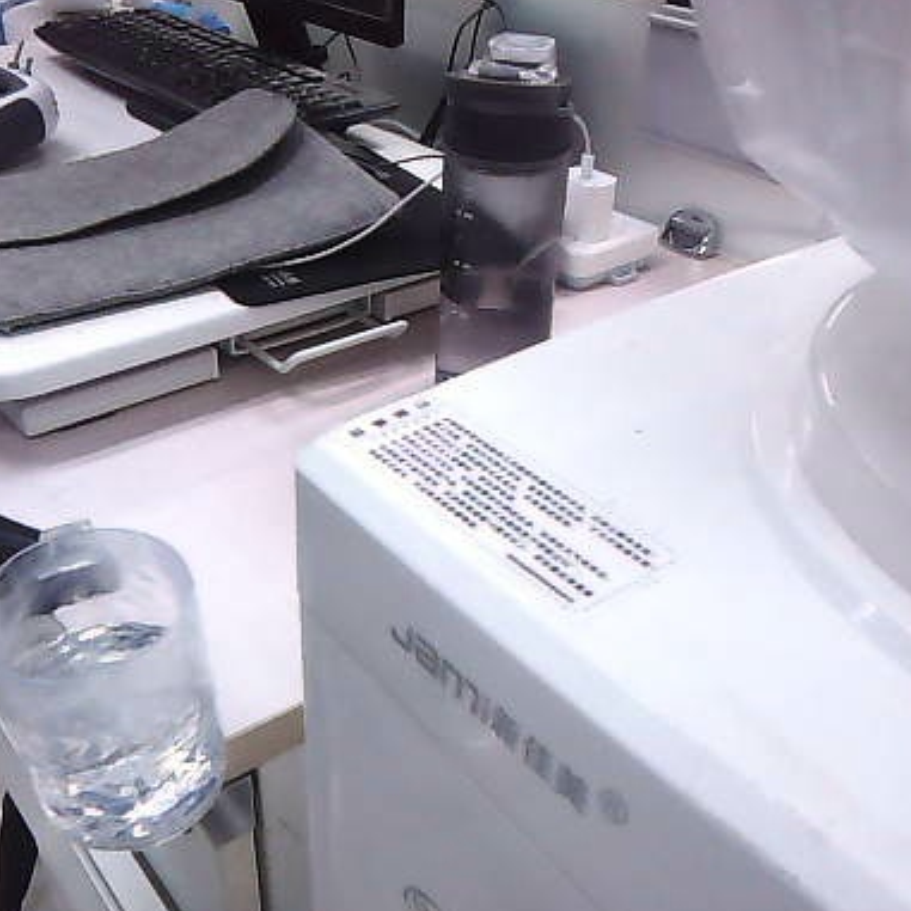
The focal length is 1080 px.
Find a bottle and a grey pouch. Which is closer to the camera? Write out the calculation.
Bottle: pixel (510, 132), depth ≈ 56.9 cm
Grey pouch: pixel (237, 187), depth ≈ 75.2 cm
Compare the depths: 56.9 < 75.2
Closer to the camera: bottle
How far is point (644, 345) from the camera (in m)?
0.28
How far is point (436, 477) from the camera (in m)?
0.23
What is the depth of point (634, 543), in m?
0.22
